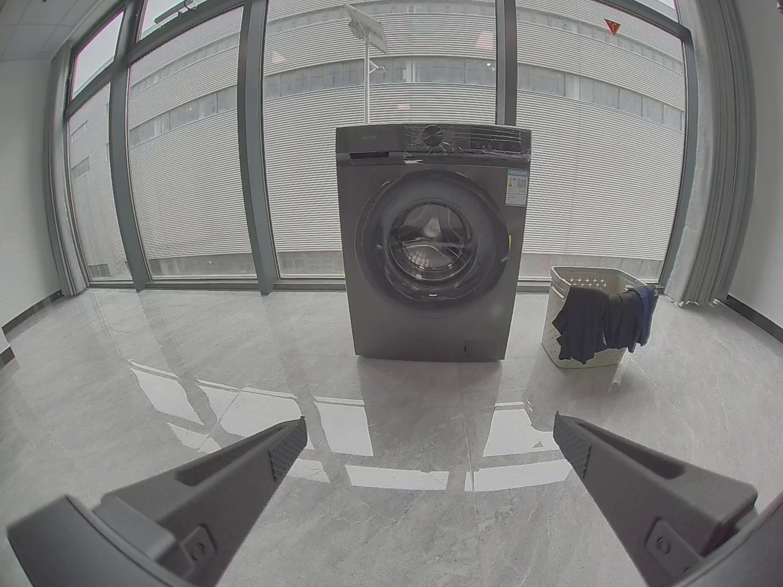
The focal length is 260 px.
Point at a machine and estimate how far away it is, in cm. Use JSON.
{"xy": [433, 199], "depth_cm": 77.3}
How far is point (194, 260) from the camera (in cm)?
165.2
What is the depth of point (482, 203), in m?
0.769
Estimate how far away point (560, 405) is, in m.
0.786
